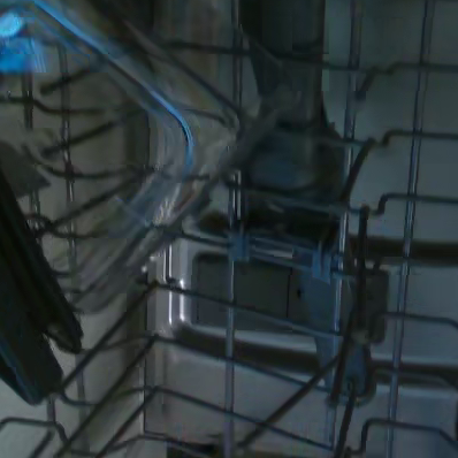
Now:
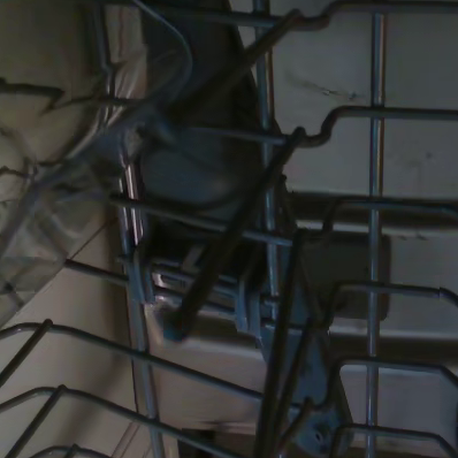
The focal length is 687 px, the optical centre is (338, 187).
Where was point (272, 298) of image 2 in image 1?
[339, 254]
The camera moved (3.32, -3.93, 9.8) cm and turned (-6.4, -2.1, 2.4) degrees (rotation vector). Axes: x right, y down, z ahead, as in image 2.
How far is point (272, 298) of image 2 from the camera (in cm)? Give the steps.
In image 1: (339, 254)
Lens distortion: small
With the camera's turn undone = (339, 254) rotated by (6.4, 2.1, -2.4) degrees = (365, 176)
Parallax in y = 176 - 298 = -122 px
Pixels from centre = 176 - 187 = -11 px
Depth = (focal length * move down - pixels from centre * move ahead) / parallax = (687 * (-3.93) - (-11) * 9.8) / (-122) = (-2699.91 - (-107.8)) / (-122) = -2592.11 / (-122) = 21.2 cm
